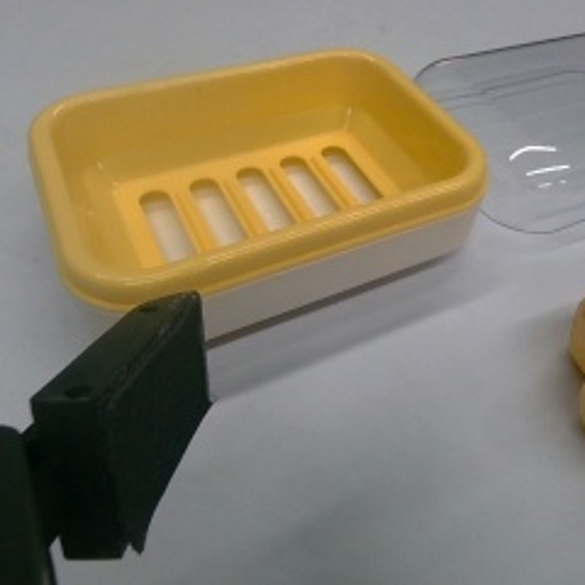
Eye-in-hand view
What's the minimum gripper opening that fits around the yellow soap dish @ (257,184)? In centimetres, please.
12.6 centimetres.

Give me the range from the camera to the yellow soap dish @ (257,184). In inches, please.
7.8 inches.

